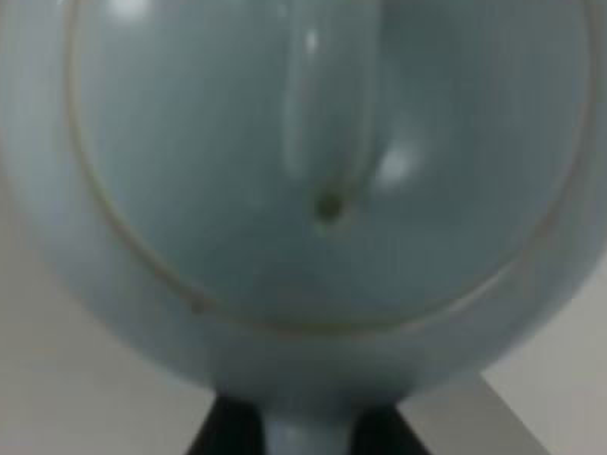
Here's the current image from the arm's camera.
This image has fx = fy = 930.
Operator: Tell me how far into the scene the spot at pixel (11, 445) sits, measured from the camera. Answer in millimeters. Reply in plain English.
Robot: The camera is separated from the spot at pixel (11, 445) by 322mm.
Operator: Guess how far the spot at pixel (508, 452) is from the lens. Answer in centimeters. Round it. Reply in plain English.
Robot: In camera coordinates, the spot at pixel (508, 452) has a depth of 36cm.
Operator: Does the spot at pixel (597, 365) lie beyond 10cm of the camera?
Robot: Yes.
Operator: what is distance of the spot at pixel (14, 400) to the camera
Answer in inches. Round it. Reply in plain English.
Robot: The distance from the camera to the spot at pixel (14, 400) is 13in.
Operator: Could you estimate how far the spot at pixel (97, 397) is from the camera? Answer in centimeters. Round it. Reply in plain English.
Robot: Relative to the camera, the spot at pixel (97, 397) sits at a depth of 32cm.
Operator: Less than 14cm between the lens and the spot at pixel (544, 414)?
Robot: No.
